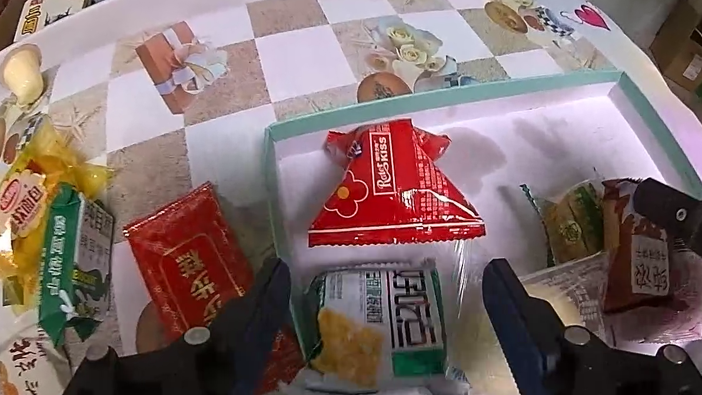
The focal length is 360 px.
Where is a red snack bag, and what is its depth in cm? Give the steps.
Position in the image: (393, 196)
Edges: (391, 121), (397, 242)
Size in the image = sqrt((397 - 391)^2 + (242 - 121)^2) = 121 px
True size: about 5.4 cm
Distance = focal length * true size / size in the image = 360 * 5.4 / 121 = 16.1 cm
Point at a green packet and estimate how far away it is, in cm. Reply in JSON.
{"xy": [79, 225], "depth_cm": 12.7}
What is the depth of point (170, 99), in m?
0.217
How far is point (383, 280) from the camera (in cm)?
15.1
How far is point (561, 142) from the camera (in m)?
0.240
